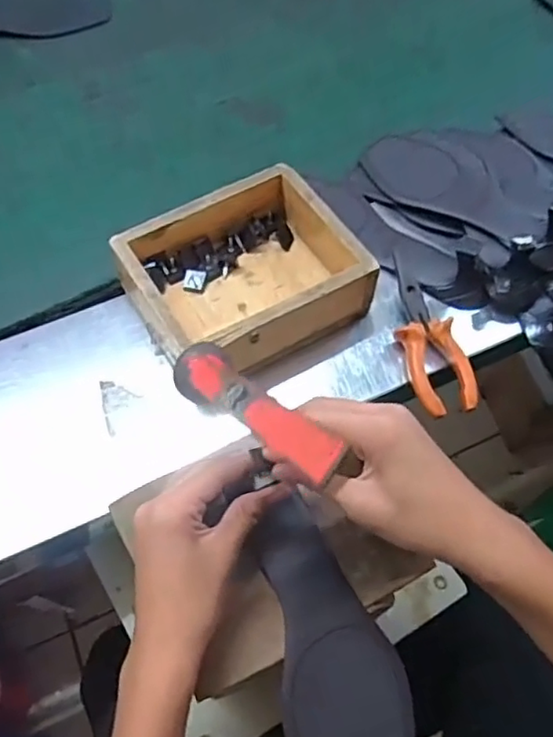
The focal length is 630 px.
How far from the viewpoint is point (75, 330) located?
0.561 meters

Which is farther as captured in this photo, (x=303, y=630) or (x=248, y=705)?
(x=248, y=705)

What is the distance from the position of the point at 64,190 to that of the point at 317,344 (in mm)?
375

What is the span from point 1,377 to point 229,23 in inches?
22.45

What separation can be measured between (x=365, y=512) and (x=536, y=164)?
466 millimetres

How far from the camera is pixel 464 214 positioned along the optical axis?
0.612 metres

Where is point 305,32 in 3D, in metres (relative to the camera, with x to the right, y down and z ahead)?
(0.034, -0.414, 0.818)

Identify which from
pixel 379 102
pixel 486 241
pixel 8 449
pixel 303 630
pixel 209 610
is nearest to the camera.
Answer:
pixel 209 610

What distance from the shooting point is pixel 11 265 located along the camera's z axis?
2.285ft

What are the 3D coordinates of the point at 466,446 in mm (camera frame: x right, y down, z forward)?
(408, 172, 1371)

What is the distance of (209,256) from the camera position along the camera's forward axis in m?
0.578

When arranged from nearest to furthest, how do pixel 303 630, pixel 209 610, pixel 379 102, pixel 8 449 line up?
1. pixel 209 610
2. pixel 303 630
3. pixel 8 449
4. pixel 379 102

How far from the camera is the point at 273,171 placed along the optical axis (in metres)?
0.581

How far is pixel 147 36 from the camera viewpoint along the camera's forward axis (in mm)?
809

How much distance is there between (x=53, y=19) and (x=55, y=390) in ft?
1.862

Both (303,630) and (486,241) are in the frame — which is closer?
(303,630)

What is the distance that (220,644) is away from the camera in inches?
15.58

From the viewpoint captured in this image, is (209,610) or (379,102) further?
(379,102)

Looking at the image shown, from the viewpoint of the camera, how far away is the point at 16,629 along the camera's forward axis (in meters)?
1.069

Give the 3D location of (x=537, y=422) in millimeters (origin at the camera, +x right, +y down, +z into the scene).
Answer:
(569, 123, 1401)

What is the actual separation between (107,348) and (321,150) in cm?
33.3

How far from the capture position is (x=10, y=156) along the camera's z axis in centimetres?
73.0

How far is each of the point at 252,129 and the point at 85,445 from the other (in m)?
0.429
